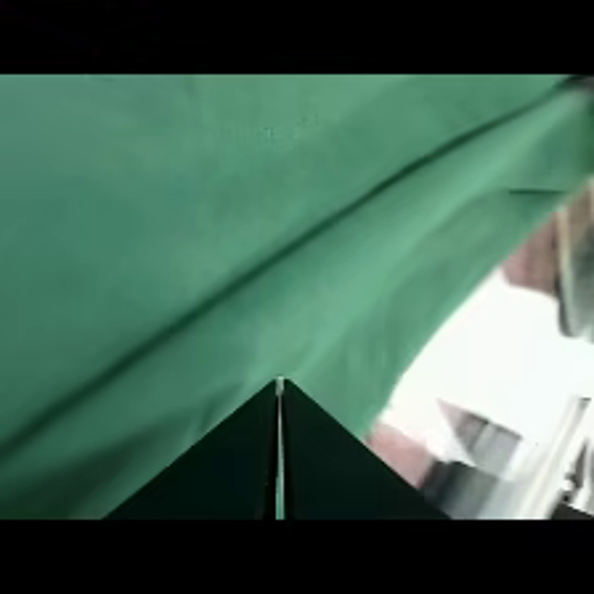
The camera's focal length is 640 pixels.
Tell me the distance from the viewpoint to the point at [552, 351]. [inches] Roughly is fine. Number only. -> 22
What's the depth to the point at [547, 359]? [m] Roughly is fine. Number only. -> 0.55
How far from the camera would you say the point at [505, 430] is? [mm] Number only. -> 503
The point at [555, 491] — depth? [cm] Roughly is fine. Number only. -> 60
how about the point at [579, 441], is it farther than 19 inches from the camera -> Yes.
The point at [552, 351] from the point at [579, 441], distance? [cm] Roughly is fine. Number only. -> 16
